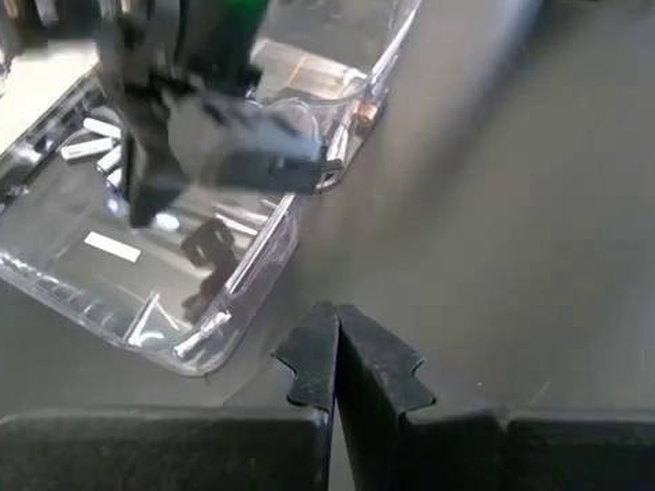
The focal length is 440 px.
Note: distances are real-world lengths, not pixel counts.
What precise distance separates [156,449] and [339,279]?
29.4cm

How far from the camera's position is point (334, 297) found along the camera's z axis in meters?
0.320

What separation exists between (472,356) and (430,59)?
0.296m

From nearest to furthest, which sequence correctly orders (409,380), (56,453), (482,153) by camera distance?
(56,453) → (409,380) → (482,153)

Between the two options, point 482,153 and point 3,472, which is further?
point 482,153

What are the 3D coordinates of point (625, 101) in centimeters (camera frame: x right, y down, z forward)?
(27.4, -13.2, 42.9)

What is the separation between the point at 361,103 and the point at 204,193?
15.6 centimetres

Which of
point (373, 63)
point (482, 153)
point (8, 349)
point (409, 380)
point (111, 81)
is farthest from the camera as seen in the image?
point (373, 63)

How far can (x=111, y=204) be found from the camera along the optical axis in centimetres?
34.9

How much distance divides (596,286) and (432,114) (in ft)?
0.641

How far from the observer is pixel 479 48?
0.459 m

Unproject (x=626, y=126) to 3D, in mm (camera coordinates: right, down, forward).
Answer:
(265, -106, 413)

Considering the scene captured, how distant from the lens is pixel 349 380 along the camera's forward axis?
0.086m

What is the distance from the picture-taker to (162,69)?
18.0 centimetres

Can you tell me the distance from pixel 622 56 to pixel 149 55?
47.4 centimetres

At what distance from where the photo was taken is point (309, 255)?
336 millimetres

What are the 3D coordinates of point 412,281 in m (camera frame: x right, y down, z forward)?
(0.061, 0.026, 0.329)

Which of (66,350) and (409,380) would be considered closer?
(409,380)

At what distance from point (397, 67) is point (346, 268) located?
0.227 meters

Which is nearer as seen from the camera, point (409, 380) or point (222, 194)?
point (409, 380)

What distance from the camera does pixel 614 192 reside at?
0.377m

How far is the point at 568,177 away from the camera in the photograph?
382 mm

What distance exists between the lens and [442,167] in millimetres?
382
